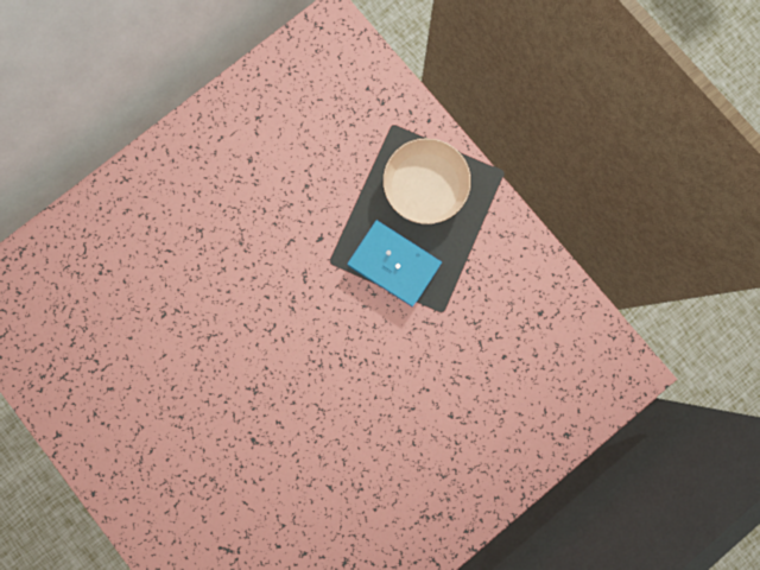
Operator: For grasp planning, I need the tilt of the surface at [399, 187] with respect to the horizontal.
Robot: 0 degrees.
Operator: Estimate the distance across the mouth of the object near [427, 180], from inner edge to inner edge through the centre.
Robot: 140 mm.
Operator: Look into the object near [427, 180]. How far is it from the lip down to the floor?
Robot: 35 mm.
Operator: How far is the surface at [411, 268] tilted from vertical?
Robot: 90 degrees.
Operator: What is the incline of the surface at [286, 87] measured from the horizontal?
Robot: 0 degrees.
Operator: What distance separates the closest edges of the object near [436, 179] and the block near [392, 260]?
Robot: 29 mm.
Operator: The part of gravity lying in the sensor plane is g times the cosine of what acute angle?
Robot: 84 degrees.
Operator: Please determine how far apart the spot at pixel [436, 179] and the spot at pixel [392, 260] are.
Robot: 162 mm.
